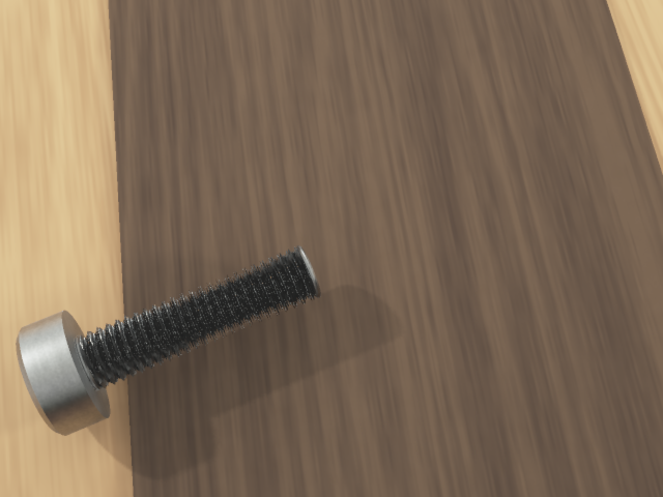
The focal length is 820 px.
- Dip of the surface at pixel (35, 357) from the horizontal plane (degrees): 5 deg
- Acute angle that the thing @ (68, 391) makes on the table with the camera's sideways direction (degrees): 24 deg
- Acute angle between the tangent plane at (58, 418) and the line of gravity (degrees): 30 deg
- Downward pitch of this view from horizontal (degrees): 69 deg
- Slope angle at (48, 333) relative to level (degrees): 26 deg
